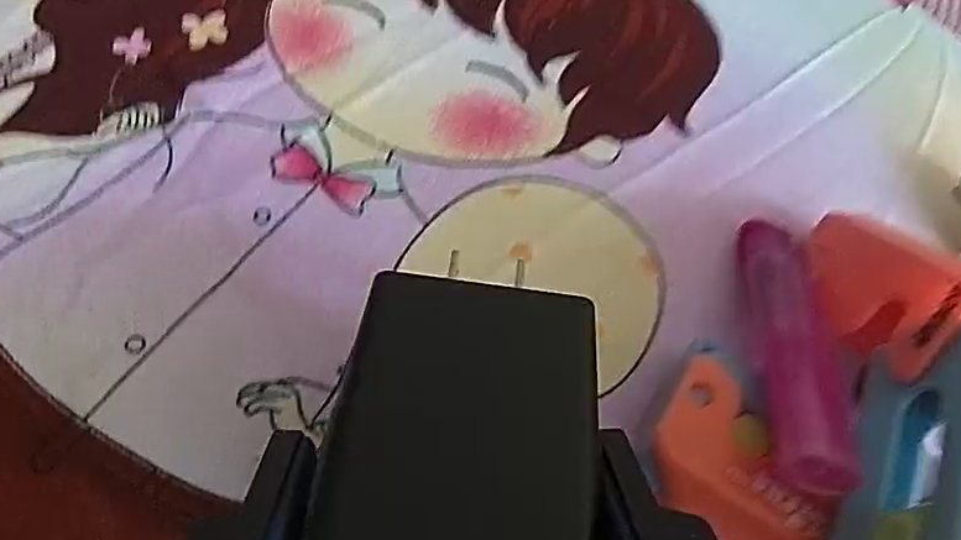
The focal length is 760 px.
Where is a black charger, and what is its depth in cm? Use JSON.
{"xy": [454, 502], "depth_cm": 9.8}
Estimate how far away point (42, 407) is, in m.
0.139
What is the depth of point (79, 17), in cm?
19.5
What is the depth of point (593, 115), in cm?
20.6
